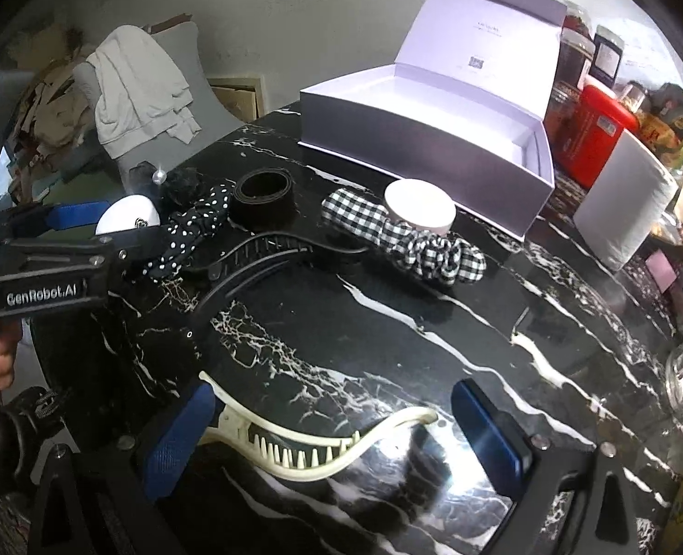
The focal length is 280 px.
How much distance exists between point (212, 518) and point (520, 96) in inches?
19.75

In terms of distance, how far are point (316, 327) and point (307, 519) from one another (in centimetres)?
9.8

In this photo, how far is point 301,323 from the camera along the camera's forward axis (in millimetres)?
148

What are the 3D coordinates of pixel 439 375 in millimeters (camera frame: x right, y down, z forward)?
(51, 50, 134)

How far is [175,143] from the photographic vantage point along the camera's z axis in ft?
2.201

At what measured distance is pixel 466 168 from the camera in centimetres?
18.7

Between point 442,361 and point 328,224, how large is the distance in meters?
0.097

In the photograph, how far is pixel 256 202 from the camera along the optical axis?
0.165 m

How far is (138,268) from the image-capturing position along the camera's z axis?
0.148 metres

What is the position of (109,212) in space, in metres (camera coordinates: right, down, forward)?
(-0.164, -0.050, 0.148)

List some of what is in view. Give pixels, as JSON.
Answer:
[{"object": "open box lid", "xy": [483, 39]}]

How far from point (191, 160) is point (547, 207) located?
37.3 centimetres

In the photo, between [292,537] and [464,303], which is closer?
[292,537]

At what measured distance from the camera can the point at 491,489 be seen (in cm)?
9.7

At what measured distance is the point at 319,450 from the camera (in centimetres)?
11.0

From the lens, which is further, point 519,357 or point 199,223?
point 199,223

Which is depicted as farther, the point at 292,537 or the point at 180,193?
the point at 180,193

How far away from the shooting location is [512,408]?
0.404ft
